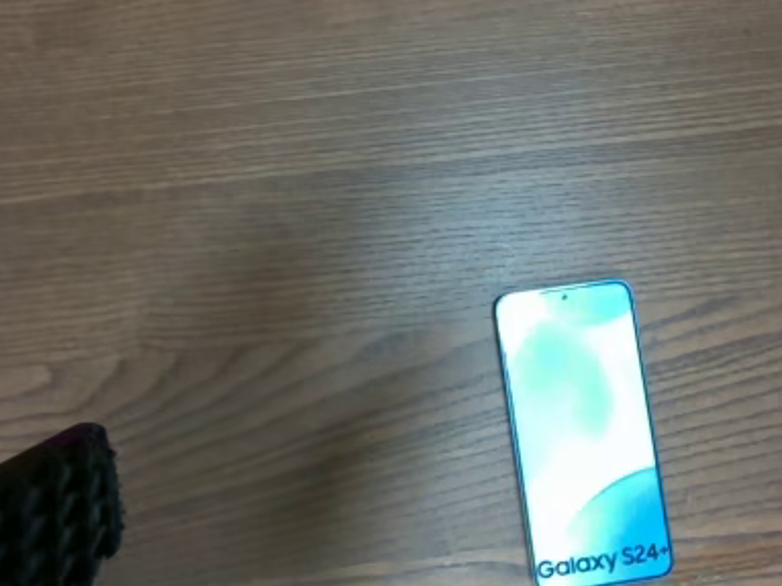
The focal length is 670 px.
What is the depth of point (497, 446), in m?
0.36
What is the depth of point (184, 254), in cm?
35.8
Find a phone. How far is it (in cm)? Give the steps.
Location: (568, 325)
Endpoints: (515, 446), (653, 426)
Span in the image = sqrt((653 - 515)**2 + (446 - 426)**2) = 139 px
Physical span ~ 7.5 cm
Distance = focal length * physical span / span in the image = 670 * 7.5 / 139 = 36.2 cm
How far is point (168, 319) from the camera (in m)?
0.35
